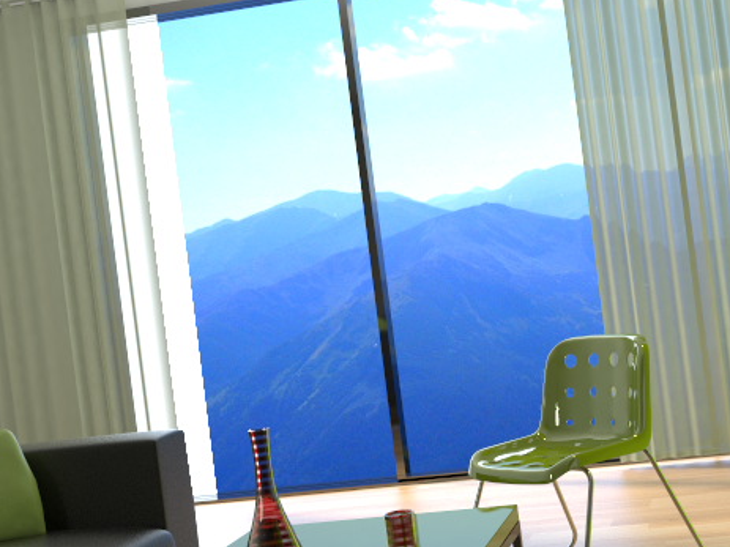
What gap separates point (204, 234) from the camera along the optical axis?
12.8 metres

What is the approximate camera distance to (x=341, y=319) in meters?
13.0

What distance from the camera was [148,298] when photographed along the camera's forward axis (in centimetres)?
693

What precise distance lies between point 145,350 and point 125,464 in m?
2.37

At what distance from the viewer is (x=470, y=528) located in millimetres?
3792

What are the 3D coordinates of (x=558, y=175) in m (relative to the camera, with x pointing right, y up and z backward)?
(1.78, 0.89, -12.69)

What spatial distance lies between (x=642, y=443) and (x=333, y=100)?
8993 mm

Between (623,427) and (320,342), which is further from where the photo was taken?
(320,342)

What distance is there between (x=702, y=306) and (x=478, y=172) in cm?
670

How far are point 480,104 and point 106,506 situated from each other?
28.6 ft

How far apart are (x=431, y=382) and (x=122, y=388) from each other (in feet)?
20.4

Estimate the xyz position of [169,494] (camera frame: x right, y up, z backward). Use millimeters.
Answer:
(-628, -714, -4614)

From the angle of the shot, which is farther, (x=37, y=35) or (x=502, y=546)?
(x=37, y=35)

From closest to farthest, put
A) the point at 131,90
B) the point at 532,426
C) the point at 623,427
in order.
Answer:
the point at 623,427 < the point at 131,90 < the point at 532,426

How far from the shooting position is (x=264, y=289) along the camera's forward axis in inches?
508

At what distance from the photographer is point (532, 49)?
12.7 m

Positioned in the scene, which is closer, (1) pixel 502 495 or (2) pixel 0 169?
(1) pixel 502 495

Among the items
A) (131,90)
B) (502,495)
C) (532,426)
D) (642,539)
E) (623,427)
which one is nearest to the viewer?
(623,427)

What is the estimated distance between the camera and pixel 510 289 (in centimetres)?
1282

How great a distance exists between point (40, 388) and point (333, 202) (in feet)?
20.1

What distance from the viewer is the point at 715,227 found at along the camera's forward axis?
622 centimetres

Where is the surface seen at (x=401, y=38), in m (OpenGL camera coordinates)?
(0.34, 2.17, -12.91)

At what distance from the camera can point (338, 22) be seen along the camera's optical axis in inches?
510
